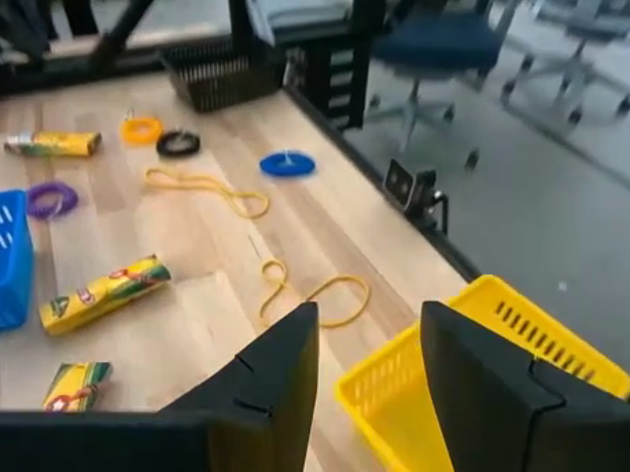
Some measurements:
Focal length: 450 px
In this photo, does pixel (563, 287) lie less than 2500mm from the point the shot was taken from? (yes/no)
Yes
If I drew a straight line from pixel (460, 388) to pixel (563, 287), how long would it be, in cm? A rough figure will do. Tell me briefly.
The 3D distance between pixel (460, 388) and pixel (563, 287) comes to 164cm.
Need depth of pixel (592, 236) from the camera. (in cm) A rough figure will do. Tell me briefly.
From the lens, pixel (592, 236) is about 168cm away.
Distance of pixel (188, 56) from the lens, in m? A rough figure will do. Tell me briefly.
Pixel (188, 56) is at a depth of 0.67m.
